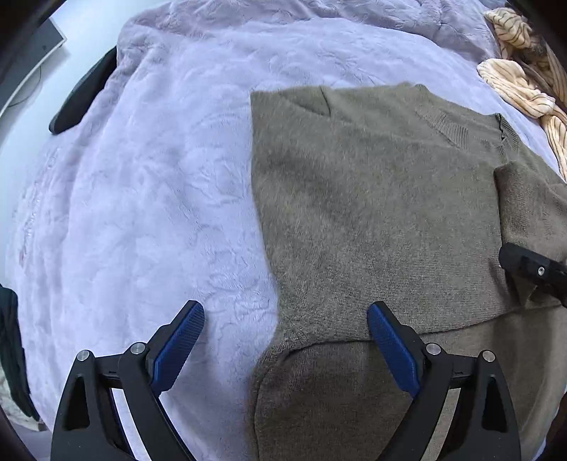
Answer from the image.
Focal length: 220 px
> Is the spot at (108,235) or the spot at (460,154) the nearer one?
The spot at (460,154).
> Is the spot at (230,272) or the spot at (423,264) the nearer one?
The spot at (423,264).
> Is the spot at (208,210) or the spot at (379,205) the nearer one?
The spot at (379,205).
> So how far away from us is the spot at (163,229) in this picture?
14.1 centimeters.
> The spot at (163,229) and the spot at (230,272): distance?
6.1 centimeters.
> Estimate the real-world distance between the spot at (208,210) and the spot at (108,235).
10.0 centimeters.
